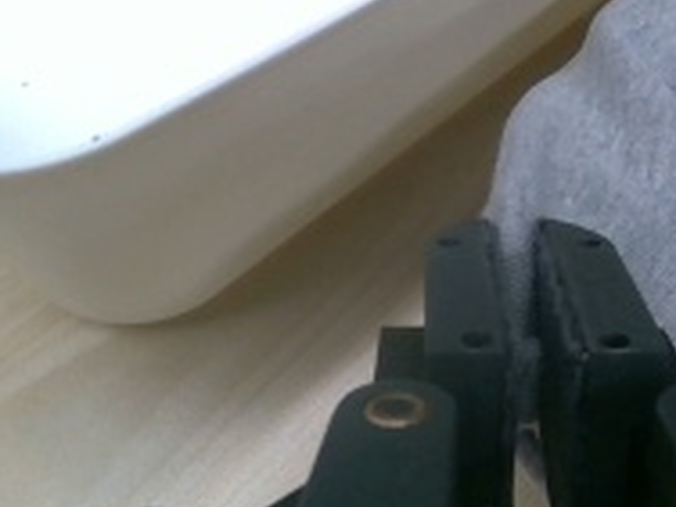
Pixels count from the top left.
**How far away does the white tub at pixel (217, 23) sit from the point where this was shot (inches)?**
10

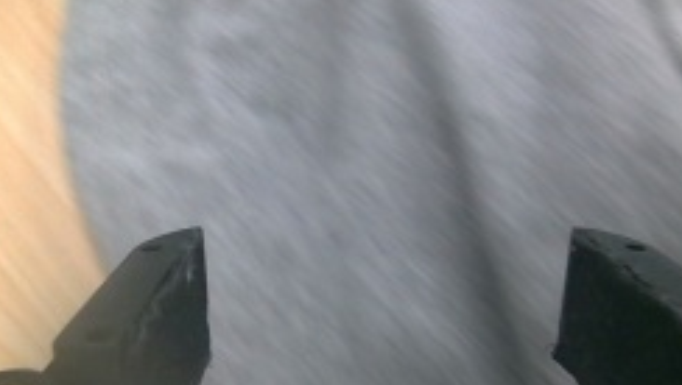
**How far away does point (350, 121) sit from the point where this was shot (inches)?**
7

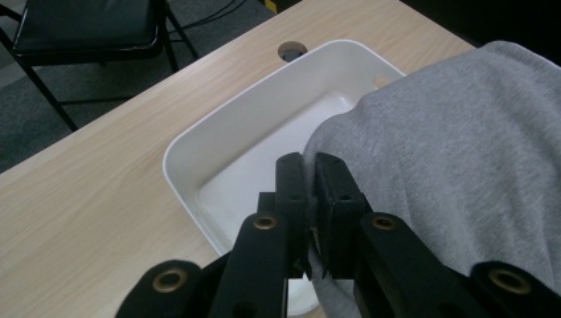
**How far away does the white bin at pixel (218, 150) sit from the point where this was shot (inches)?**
14

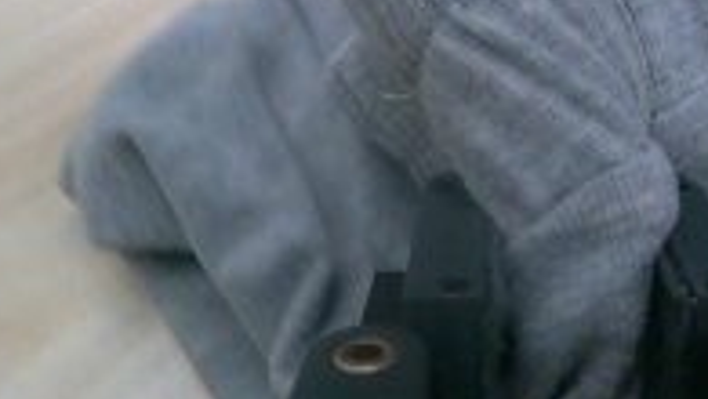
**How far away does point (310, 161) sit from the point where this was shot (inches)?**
6

